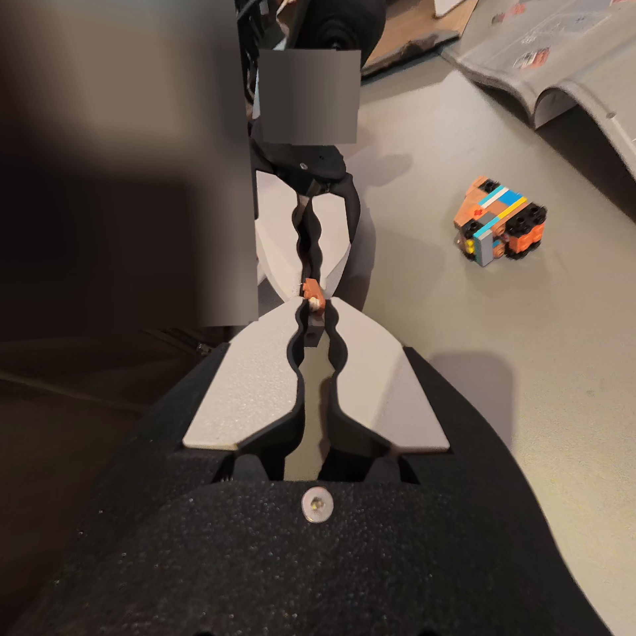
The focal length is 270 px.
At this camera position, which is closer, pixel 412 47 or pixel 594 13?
pixel 594 13

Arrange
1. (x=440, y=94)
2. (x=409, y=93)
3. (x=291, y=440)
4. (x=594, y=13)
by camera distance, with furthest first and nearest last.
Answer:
(x=409, y=93) > (x=440, y=94) > (x=594, y=13) > (x=291, y=440)

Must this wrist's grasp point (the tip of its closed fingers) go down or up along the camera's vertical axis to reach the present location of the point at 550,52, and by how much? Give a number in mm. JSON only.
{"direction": "up", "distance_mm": 184}

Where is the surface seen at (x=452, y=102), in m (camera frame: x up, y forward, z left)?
(0.203, 0.252, -0.127)

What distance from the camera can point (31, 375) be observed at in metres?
0.182

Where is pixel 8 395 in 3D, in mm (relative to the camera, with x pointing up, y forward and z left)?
(-49, 170, 198)

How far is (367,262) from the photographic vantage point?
0.240 metres

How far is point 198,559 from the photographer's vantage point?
43mm

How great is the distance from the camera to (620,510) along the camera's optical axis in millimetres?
118

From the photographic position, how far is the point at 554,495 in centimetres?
13.0

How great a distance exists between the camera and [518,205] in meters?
0.154

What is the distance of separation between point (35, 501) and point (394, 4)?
635mm

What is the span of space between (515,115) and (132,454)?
316mm

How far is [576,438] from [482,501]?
125 mm

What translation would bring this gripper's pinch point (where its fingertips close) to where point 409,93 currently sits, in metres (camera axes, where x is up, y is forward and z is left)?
(0.234, 0.144, -0.100)

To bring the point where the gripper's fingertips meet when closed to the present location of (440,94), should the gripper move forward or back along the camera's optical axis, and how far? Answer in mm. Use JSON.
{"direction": "forward", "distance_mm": 120}

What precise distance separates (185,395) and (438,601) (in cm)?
6.9

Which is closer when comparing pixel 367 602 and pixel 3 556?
pixel 367 602

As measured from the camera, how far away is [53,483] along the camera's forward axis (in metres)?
0.174

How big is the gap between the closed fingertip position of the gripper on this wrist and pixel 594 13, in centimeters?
28.7

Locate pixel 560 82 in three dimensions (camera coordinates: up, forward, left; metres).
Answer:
(0.142, 0.161, -0.147)

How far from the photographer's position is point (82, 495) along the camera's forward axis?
184mm

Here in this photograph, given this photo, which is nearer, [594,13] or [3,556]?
[3,556]

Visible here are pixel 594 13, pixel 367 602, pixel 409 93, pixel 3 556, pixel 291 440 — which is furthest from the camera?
pixel 409 93

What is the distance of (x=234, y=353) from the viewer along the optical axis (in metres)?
0.091

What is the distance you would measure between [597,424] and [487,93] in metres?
0.270

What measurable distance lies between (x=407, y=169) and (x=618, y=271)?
0.175 metres
